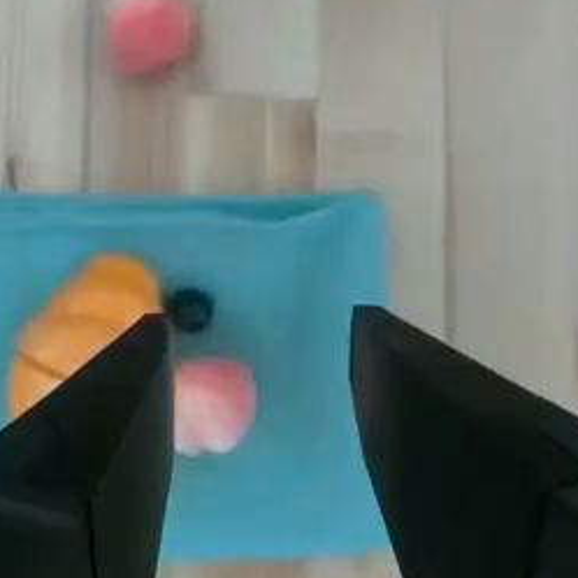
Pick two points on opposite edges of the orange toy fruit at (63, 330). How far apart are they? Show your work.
Physical span ≈ 4.9 cm
Opposite edges: (10, 370), (146, 269)
Span in pixels = √((146 − 10)² + (370 − 269)²) = 169 px
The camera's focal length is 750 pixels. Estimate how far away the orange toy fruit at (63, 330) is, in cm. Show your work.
Depth = focal length × physical span ÷ span in pixels = 750 × 4.9 ÷ 169 = 21.7 cm
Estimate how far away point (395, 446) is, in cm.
8.8
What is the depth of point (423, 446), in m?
0.080
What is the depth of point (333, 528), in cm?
23.1
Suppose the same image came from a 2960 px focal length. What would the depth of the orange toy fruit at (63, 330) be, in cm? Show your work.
Depth = focal length × physical span ÷ span in pixels = 2960 × 4.9 ÷ 169 = 85.8 cm
